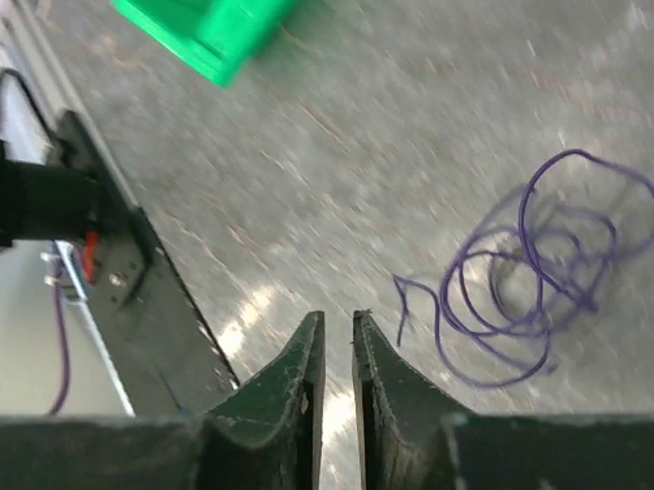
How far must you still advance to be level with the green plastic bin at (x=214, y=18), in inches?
7.6 inches along the approach axis.
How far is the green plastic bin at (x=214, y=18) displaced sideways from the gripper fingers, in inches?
Just about 2.6 inches to the left.
